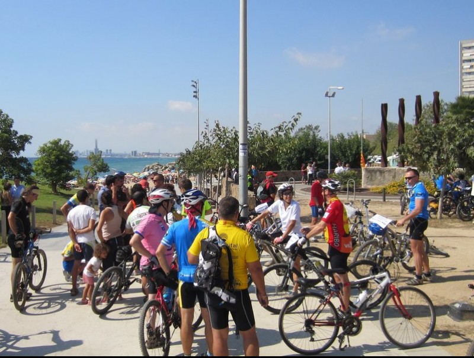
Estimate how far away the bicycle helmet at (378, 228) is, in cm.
759.0
